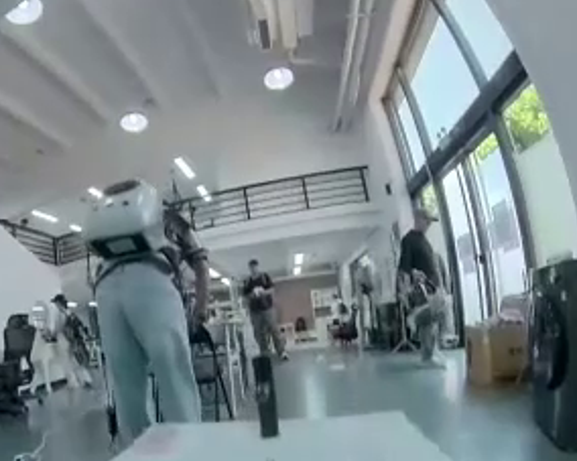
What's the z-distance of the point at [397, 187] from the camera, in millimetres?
5533 mm.
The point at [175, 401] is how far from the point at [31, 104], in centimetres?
656.4 cm.
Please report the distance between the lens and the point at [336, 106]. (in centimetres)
665.1 cm.
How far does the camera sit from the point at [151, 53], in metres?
4.959 m.
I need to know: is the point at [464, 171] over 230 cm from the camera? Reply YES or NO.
YES.
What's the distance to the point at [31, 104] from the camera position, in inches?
187.0 in.
